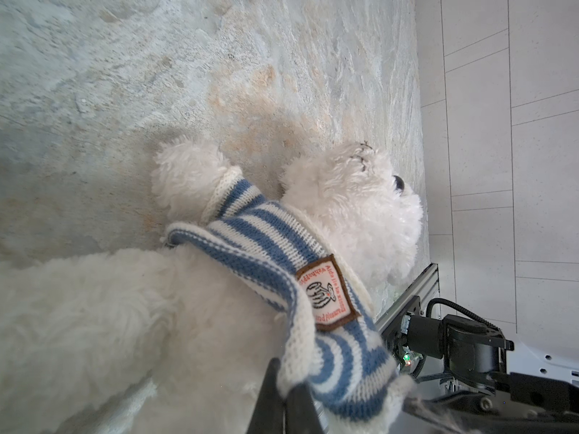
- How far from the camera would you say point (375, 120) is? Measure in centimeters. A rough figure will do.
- 43 cm
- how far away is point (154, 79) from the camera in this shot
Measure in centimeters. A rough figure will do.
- 16 cm
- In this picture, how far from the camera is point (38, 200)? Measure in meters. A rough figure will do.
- 0.12 m
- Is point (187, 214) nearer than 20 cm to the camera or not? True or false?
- True
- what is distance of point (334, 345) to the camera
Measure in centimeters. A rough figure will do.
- 10 cm
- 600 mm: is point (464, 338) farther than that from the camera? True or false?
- False
